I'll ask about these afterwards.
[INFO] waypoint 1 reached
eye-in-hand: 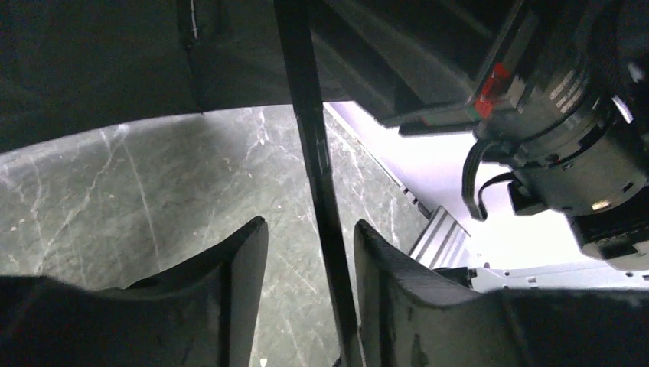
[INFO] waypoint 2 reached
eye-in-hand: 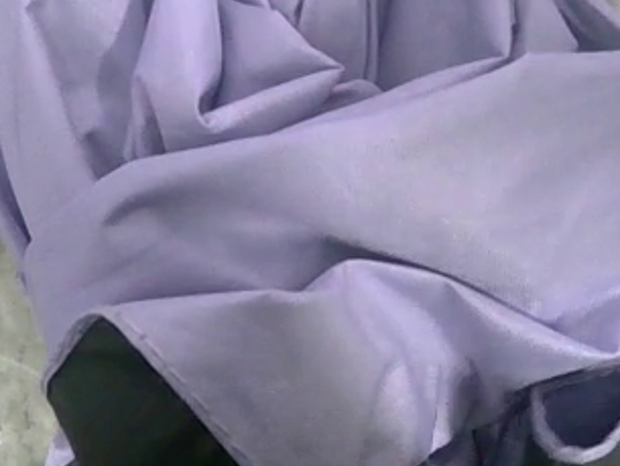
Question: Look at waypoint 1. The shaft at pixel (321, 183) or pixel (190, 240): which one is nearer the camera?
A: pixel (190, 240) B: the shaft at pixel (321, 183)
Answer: B

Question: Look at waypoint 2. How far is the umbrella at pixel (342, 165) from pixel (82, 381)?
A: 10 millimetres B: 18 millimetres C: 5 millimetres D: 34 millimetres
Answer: D

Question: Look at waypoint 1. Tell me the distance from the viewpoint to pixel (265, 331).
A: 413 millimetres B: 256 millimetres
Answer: A

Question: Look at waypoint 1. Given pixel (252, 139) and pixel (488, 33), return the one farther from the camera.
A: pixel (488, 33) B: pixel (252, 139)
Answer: B

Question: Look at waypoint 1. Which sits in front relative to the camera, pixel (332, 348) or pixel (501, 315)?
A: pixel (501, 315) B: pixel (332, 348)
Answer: A

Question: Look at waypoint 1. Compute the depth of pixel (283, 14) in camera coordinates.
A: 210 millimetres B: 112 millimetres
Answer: B

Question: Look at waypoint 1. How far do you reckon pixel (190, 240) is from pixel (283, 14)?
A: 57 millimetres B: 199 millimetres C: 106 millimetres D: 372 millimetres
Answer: D

